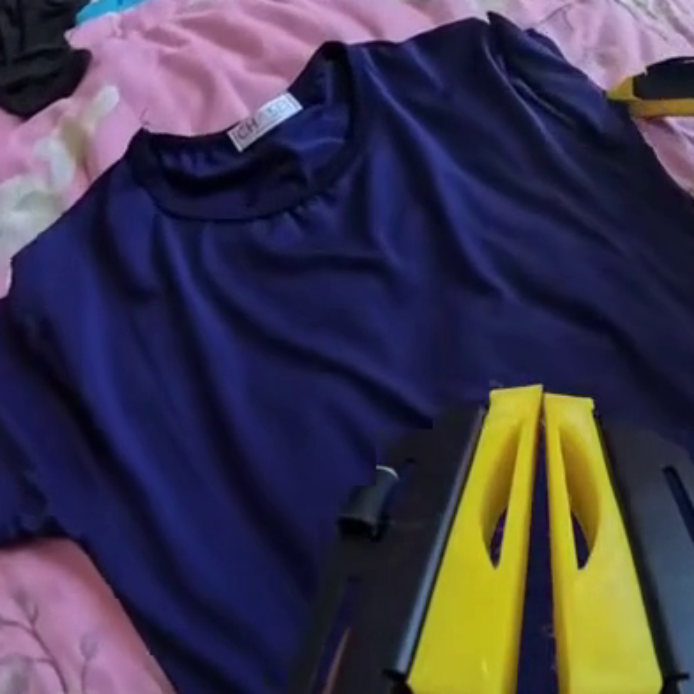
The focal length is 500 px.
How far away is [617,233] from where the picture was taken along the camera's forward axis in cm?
31.3

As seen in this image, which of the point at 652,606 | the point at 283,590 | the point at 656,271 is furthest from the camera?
the point at 656,271

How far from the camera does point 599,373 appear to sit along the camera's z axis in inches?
10.83

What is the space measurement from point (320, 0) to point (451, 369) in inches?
15.20

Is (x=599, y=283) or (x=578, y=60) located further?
(x=578, y=60)

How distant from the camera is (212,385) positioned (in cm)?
29.8

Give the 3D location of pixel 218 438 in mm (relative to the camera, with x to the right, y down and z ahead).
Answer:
(-74, 49, 285)

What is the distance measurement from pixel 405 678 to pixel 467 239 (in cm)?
29.7

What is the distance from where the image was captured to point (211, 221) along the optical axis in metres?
0.344

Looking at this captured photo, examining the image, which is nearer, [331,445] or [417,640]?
[417,640]

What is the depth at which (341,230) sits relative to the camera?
334mm

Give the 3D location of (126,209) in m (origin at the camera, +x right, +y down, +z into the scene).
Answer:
(-0.161, -0.095, 0.347)

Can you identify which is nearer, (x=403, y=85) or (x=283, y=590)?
(x=283, y=590)

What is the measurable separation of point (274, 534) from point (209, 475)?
0.163ft

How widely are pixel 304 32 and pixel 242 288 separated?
248mm

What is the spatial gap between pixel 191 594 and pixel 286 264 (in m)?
0.198

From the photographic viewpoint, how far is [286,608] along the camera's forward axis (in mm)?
236

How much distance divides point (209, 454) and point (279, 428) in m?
0.043

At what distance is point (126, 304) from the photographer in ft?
1.047

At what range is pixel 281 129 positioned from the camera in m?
0.367

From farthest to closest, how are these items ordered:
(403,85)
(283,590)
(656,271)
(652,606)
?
1. (403,85)
2. (656,271)
3. (283,590)
4. (652,606)

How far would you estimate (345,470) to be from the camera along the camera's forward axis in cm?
26.9

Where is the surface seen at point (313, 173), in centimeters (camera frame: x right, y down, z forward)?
(-2.9, -12.0, 35.3)
